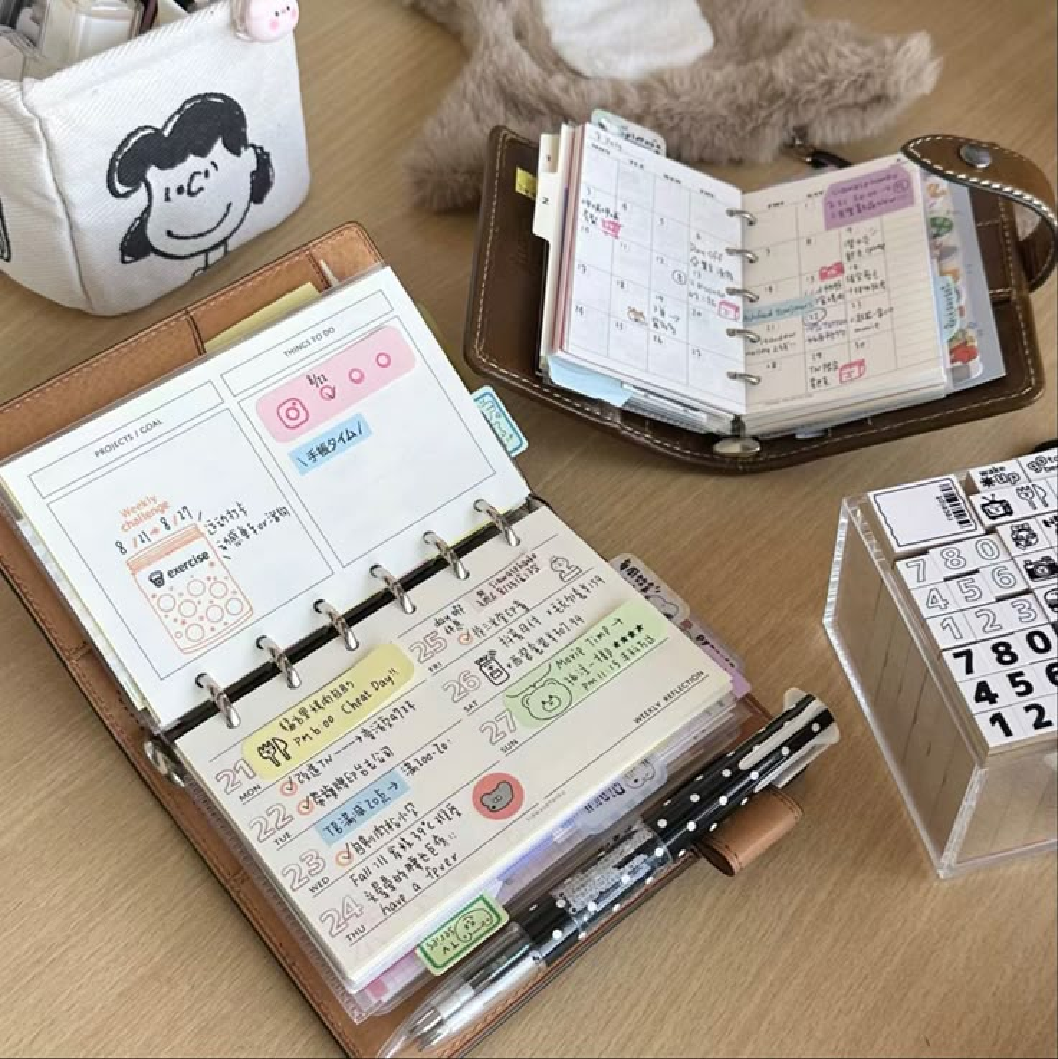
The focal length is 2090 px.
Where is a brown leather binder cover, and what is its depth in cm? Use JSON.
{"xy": [939, 154], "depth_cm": 66.5}
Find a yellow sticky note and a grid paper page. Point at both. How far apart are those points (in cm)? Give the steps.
Yellow sticky note: pixel (328, 713), depth ≈ 59.8 cm
Grid paper page: pixel (653, 272), depth ≈ 68.4 cm
Offset across the image ≈ 16.8 cm
Depth offset = 68.4 - 59.8 = 8.6 cm
Distance = sqrt(offset across the image^2 + depth offset^2) = sqrt(16.8^2 + 8.6^2) = 18.9 cm
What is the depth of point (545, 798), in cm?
58.4
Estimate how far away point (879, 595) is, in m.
0.607
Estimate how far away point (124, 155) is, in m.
0.666
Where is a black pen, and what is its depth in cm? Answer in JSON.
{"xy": [618, 877], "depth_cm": 58.3}
